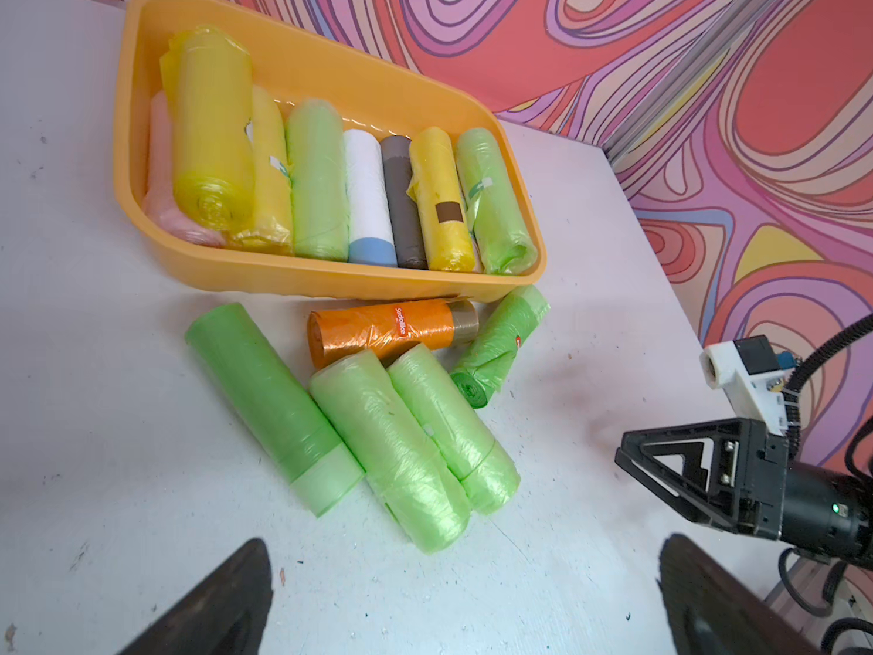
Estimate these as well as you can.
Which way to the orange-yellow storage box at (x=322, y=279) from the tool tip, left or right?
left

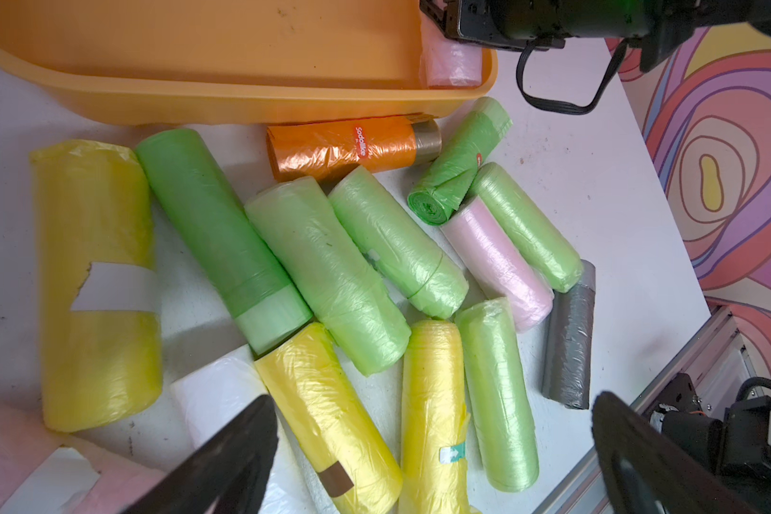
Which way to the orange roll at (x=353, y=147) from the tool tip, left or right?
left

